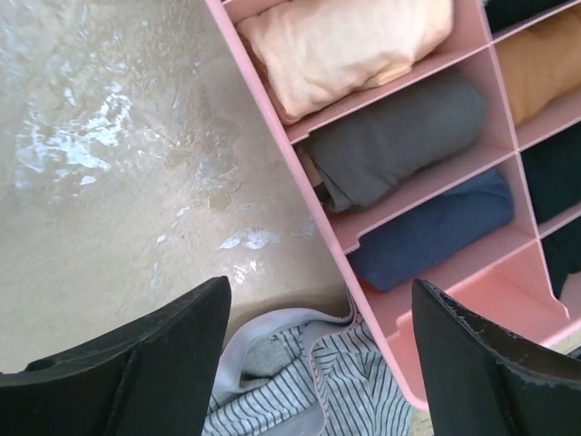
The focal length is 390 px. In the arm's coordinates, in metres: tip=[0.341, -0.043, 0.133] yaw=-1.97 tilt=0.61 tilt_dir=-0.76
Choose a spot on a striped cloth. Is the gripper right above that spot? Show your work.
Striped cloth: at (298, 368)
Where the gripper would land: (283, 207)
Error right in the picture ≈ 0.008 m
Error up in the picture ≈ -0.127 m
Picture right, in the arm's axes = (cos(yaw), sin(yaw)) = (cos(-1.97), sin(-1.97)) = (-0.389, -0.921)
Picture up, in the arm's axes = (-sin(yaw), cos(yaw)) = (0.921, -0.389)
Move = error right × picture right + error up × picture up = 0.008 × (-0.389, -0.921) + (-0.127) × (0.921, -0.389) = (-0.120, 0.042) m
New position = tip + move = (0.341, -0.043) + (-0.120, 0.042) = (0.221, -0.001) m
Length of the move = √((-0.120)² + 0.042²) = 0.127 m
Lined up (within 0.02 m)? 0.127 ≥ 0.02, so no
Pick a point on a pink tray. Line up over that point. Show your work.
Pink tray: at (519, 303)
Where the gripper would land: (283, 207)
Error right in the picture ≈ 0.157 m
Error up in the picture ≈ -0.066 m
Picture right, in the arm's axes = (cos(yaw), sin(yaw)) = (cos(-1.97), sin(-1.97)) = (-0.389, -0.921)
Picture up, in the arm's axes = (-sin(yaw), cos(yaw)) = (0.921, -0.389)
Move = error right × picture right + error up × picture up = 0.157 × (-0.389, -0.921) + (-0.066) × (0.921, -0.389) = (-0.122, -0.119) m
New position = tip + move = (0.341, -0.043) + (-0.122, -0.119) = (0.219, -0.162) m
Length of the move = √((-0.122)² + (-0.119)²) = 0.170 m
Lined up before moving (within 0.02 m)? 0.170 ≥ 0.02, so no
